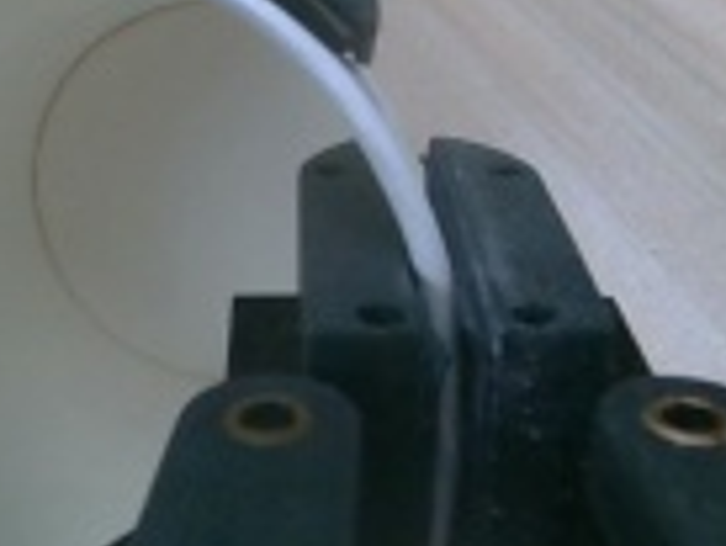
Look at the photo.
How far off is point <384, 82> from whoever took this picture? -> 9.9 in or so.
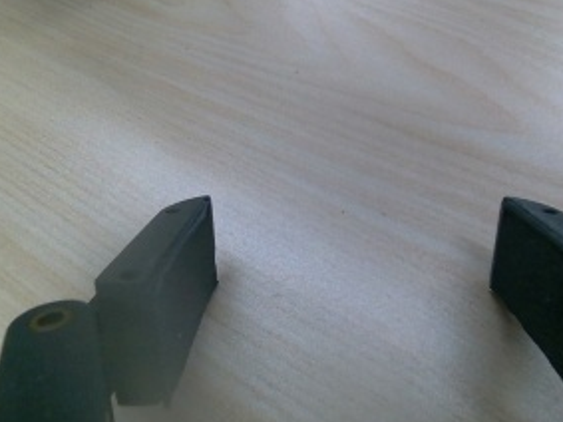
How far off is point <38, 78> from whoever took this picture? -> 5.8 in or so.
